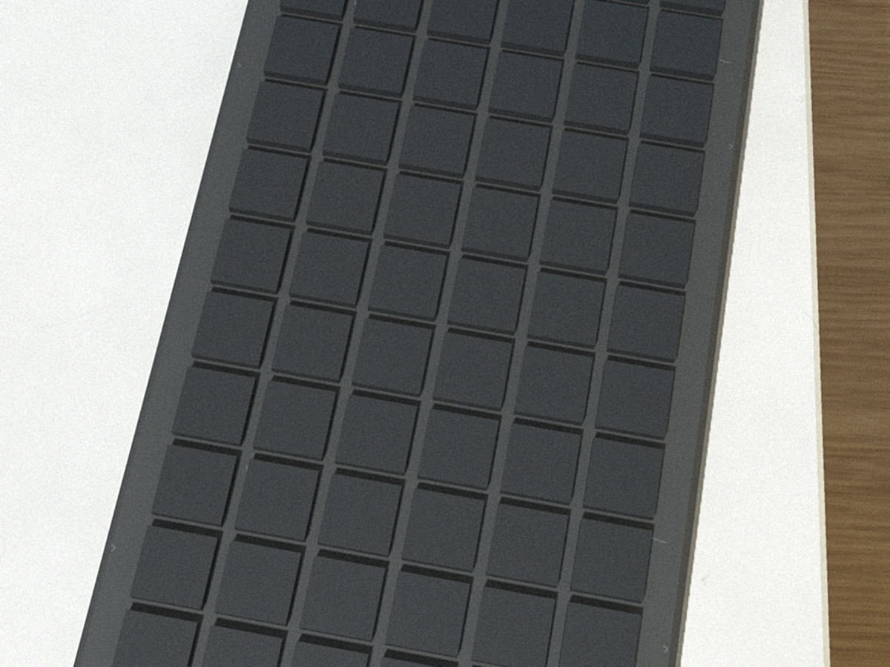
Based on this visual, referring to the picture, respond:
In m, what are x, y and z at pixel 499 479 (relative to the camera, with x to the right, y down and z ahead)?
(0.012, 0.033, 0.334)

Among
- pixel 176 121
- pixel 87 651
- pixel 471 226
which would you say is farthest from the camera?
pixel 176 121

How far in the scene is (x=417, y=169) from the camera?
35.8 cm

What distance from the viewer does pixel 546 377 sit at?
0.339m

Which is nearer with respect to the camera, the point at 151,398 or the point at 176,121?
the point at 151,398

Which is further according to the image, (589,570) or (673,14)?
(673,14)

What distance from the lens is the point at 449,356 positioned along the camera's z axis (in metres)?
0.340

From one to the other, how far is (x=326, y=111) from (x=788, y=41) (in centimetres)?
12.5

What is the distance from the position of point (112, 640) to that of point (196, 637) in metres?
0.018

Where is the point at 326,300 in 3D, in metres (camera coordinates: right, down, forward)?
(-0.028, -0.008, 0.346)

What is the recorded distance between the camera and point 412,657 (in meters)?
0.320

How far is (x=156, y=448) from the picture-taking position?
33.6 centimetres

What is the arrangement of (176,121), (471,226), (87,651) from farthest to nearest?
(176,121), (471,226), (87,651)

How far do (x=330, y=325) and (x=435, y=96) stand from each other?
65 mm

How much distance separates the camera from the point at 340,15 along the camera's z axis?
37.1 centimetres

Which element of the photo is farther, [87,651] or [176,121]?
[176,121]

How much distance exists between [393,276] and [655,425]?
0.070 m

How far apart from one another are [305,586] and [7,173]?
0.136m

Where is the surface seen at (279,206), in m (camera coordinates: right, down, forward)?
(-0.040, -0.031, 0.353)

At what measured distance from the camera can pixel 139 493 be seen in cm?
33.2

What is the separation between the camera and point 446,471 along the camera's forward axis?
1.086ft

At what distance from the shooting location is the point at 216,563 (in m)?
0.327

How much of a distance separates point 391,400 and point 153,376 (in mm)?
56
